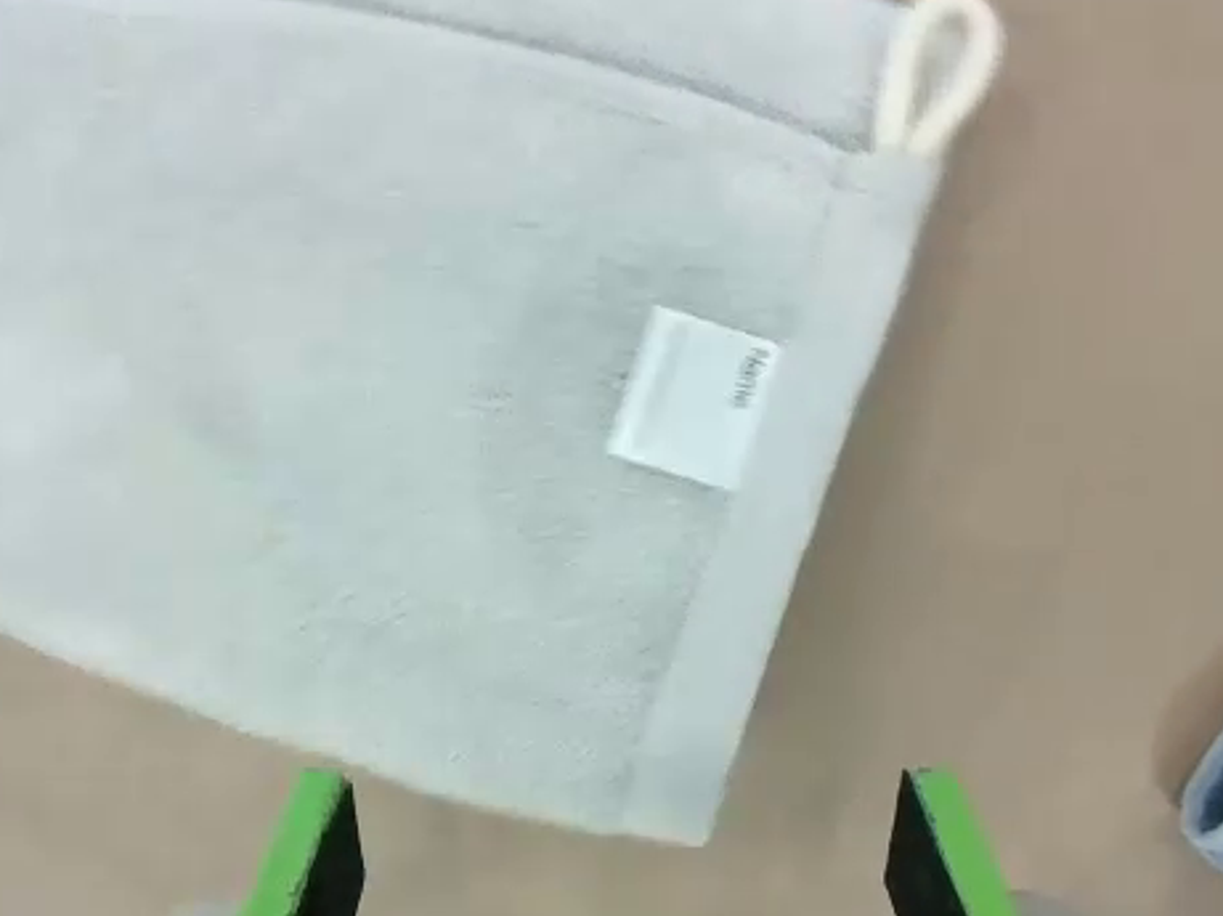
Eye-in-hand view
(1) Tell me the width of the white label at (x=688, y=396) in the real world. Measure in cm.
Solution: approx. 2.7 centimetres
